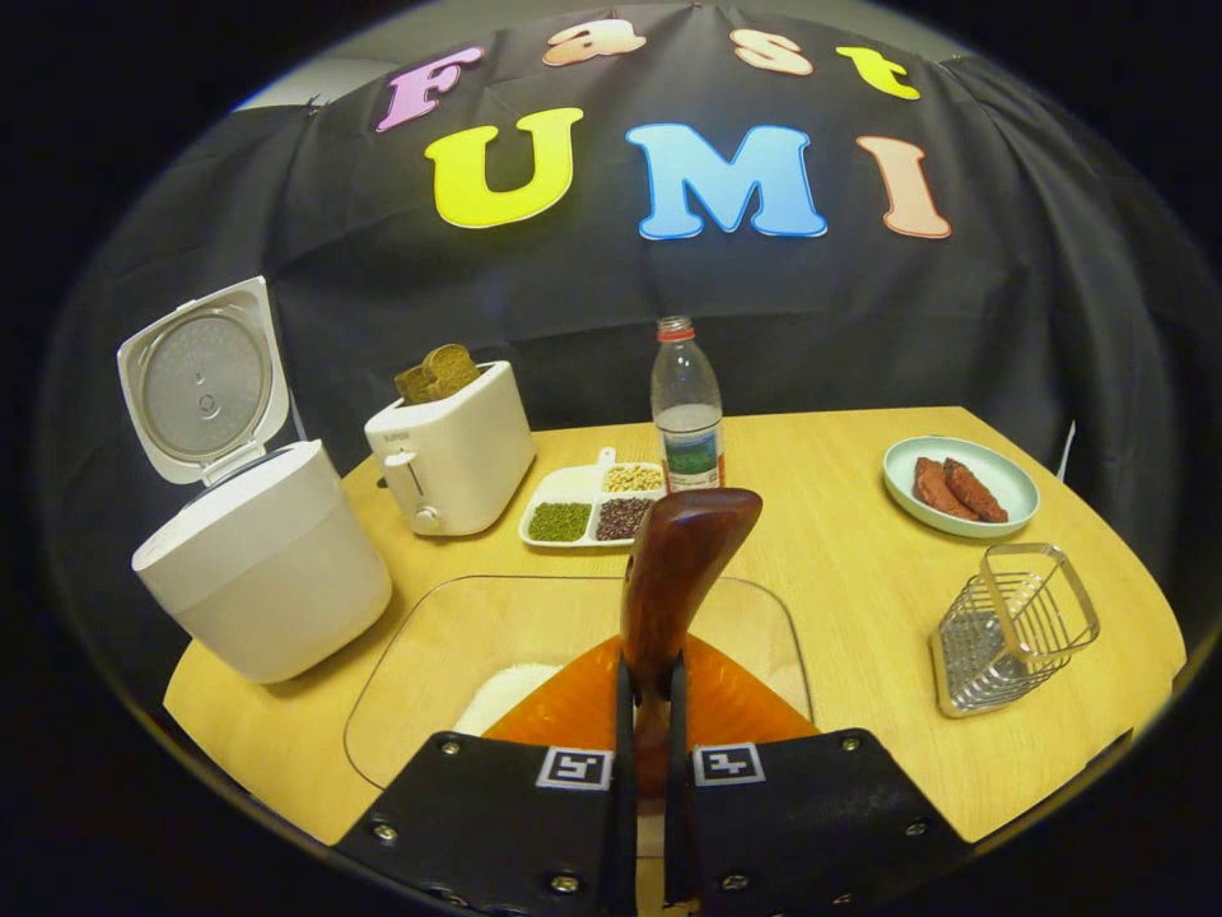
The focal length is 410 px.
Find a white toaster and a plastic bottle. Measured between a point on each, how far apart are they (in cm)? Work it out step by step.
White toaster: at (455, 450), depth ≈ 40.1 cm
Plastic bottle: at (686, 405), depth ≈ 34.5 cm
Gap in the image plane ≈ 23.9 cm
Depth gap = 40.1 - 34.5 = 5.6 cm
Straight-line distance = √(gap in the image plane² + depth gap²) = √(23.9² + 5.6²) = 24.5 cm
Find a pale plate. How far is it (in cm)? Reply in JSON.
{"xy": [992, 466], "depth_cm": 38.4}
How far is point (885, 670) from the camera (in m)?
0.226
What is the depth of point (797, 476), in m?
0.484
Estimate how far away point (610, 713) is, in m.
0.088
